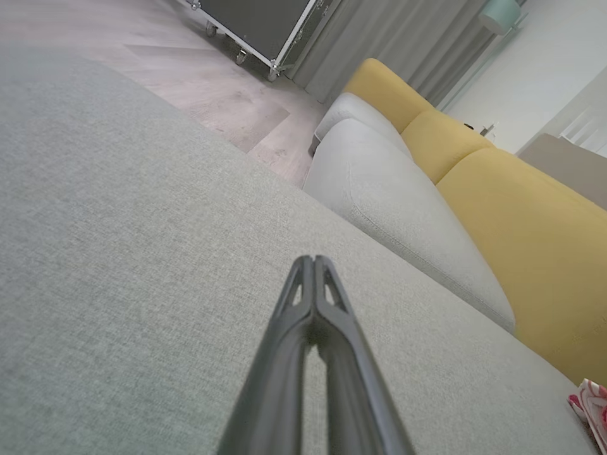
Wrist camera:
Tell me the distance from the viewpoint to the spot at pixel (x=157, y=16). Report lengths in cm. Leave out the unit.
206.1
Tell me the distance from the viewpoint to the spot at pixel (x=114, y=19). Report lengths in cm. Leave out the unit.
155.5
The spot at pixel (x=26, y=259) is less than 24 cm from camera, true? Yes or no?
yes
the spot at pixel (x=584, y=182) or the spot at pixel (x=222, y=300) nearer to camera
spot at pixel (x=222, y=300)
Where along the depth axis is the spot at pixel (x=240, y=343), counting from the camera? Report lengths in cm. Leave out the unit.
17.4
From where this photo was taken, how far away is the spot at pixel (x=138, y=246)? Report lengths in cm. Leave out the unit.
18.3
